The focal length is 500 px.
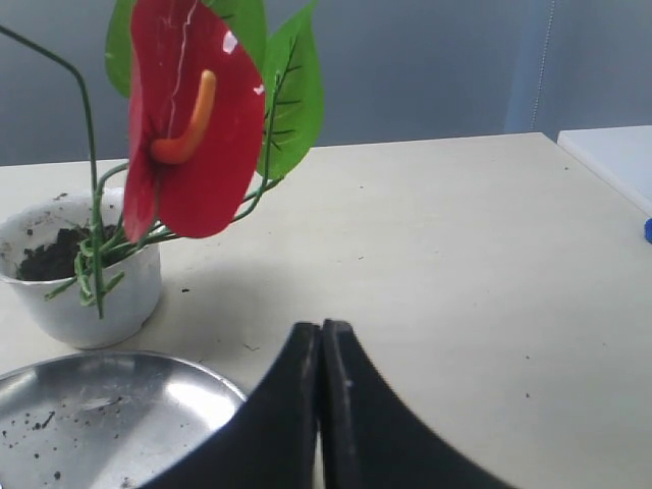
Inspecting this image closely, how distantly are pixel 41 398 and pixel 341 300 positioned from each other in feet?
0.690

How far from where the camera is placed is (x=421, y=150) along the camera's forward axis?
0.628 m

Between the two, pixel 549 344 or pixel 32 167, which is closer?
pixel 549 344

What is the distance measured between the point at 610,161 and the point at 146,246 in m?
0.509

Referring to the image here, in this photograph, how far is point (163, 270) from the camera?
42.8 centimetres

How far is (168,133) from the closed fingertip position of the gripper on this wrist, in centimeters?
9.6

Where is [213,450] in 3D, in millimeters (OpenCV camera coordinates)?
(-15, 30, 67)

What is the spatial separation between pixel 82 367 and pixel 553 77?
2.976ft

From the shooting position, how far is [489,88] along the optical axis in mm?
935

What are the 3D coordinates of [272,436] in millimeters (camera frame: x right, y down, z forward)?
(-7, 30, 71)

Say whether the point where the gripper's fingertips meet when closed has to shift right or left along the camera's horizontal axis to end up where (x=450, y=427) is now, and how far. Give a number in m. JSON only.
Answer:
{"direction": "right", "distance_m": 0.075}

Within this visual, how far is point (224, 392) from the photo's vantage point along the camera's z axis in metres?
0.303

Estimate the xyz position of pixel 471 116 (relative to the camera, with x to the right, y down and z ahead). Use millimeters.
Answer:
(280, -205, 961)

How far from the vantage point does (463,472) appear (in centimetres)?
6.3

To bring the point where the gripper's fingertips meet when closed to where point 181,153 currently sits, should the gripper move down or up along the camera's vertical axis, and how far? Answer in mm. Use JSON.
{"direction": "up", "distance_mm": 54}

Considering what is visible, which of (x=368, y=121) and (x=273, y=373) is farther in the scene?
(x=368, y=121)

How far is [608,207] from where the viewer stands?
502mm

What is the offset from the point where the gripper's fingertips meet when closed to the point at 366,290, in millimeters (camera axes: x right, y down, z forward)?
(34, 22, 282)

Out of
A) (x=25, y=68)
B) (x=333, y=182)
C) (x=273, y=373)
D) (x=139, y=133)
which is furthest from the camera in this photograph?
(x=25, y=68)

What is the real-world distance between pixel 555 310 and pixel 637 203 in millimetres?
207

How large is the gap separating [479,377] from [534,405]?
35mm

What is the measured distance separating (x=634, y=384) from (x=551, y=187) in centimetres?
25.9

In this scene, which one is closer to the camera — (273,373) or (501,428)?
(273,373)

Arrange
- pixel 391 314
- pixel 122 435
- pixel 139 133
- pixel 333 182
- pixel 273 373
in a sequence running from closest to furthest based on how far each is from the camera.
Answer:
pixel 273 373 < pixel 139 133 < pixel 122 435 < pixel 391 314 < pixel 333 182

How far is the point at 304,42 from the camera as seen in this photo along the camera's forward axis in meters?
0.292

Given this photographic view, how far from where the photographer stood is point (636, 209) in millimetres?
497

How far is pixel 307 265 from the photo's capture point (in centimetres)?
43.2
